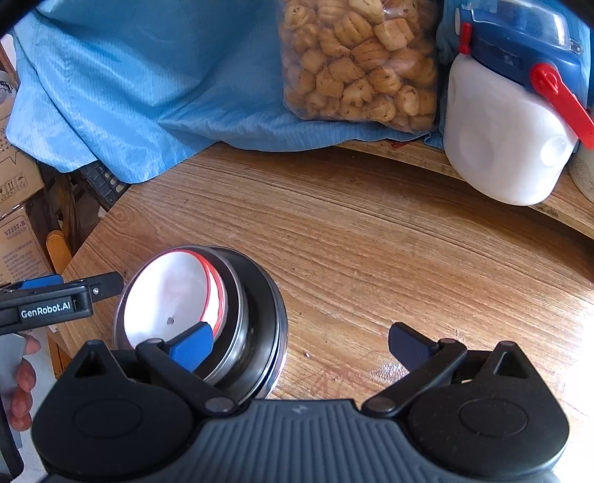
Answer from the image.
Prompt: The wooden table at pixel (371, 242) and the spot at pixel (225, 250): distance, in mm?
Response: 139 millimeters

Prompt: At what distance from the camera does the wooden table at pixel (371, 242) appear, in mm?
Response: 261 millimeters

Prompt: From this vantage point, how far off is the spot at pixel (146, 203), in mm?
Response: 377 millimeters

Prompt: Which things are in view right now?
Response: There are stacked bowls, a wooden table, a clear bag of snacks, a blue cloth, a white container, cardboard boxes, part of a hand and a black gripper.

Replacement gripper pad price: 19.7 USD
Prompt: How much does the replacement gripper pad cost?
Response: 19.7 USD

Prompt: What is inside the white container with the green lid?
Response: The lid is blue, and the contents aren't visible.

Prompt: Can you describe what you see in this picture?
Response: A black gripper reaches over a wooden table with stacked round dishes on it, while a bag of brown snacks, a blue cloth and a white container sit towards the back.

